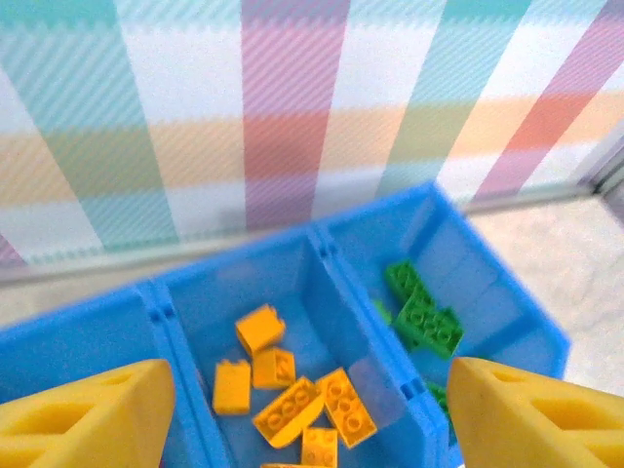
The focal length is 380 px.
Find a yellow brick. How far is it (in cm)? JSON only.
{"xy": [232, 377], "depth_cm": 35.5}
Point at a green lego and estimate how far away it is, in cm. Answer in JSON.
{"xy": [419, 322], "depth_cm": 39.5}
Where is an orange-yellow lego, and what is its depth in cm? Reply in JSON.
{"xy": [260, 329], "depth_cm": 38.2}
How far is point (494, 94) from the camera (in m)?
0.43
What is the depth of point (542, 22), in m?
0.37
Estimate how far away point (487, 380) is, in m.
0.08
